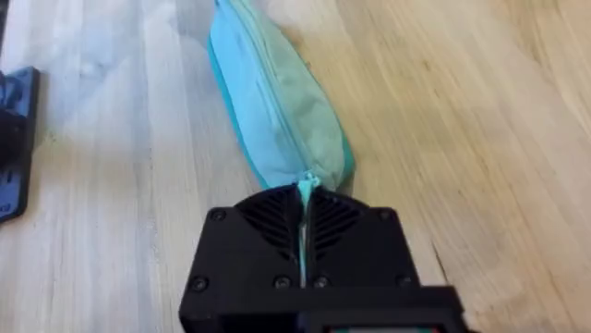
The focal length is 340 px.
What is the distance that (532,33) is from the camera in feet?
0.98

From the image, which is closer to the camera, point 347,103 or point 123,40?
point 347,103

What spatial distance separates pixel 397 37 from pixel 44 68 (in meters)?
0.44

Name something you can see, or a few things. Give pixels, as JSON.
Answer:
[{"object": "bag", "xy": [277, 102]}]

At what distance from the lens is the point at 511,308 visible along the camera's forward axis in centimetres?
23.1

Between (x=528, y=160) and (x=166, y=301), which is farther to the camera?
(x=166, y=301)

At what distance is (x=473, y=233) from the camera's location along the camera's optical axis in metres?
0.25

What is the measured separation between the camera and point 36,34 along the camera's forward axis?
0.47 metres

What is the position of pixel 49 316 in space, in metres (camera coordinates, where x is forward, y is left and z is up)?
(0.306, 0.227, -0.141)

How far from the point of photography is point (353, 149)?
300 millimetres

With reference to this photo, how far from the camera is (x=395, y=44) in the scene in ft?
1.07

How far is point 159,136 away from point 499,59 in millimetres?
333

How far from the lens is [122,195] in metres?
0.34

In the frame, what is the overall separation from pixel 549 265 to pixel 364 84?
20.2 cm

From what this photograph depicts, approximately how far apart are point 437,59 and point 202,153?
23.9 centimetres

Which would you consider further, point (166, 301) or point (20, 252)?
point (20, 252)

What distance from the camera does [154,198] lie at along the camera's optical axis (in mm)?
327

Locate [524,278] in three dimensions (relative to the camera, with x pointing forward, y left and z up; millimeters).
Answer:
(235, -156, -82)
